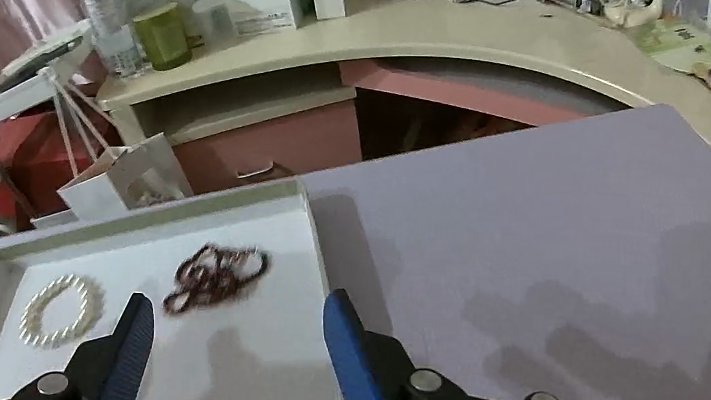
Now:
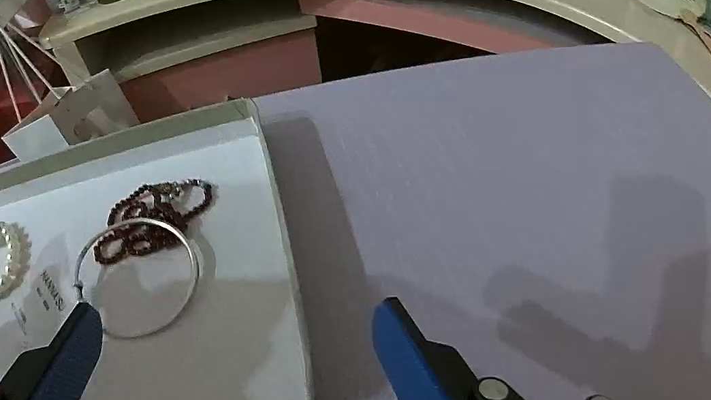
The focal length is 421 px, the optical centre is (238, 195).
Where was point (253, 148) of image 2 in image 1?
[302, 221]
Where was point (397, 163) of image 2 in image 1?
[423, 236]
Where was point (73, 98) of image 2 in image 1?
[128, 158]
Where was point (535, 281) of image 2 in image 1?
[535, 334]
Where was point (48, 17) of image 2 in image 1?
[104, 77]
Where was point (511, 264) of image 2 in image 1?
[515, 320]
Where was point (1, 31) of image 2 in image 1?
[61, 91]
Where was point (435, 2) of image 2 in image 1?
[465, 74]
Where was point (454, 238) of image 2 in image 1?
[468, 300]
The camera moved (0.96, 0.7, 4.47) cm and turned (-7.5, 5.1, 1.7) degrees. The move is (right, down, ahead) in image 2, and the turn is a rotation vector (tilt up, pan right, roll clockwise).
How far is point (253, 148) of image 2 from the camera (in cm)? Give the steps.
Match in image 1: (302, 221)
Lens distortion: small
Corrected for the turn = (302, 221) rotated by (7.5, -5.1, -1.7) degrees = (264, 164)
Disparity in y = 164 - 148 = 16 px
Pixels from centre = 164 - 195 = -31 px
Depth = (focal length · move down - pixels from centre · move ahead) / disparity = (421 · 0.7 - (-31) · 4.47) / 16 = (294.7 - (-138.57)) / 16 = 433.27 / 16 = 27.1 cm
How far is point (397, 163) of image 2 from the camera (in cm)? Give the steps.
Match in image 1: (423, 236)
Lens distortion: too large to triangulate
Estimated depth ≈ 23.1 cm
